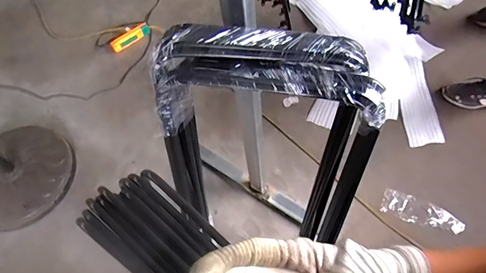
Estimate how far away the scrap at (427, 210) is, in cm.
127.5
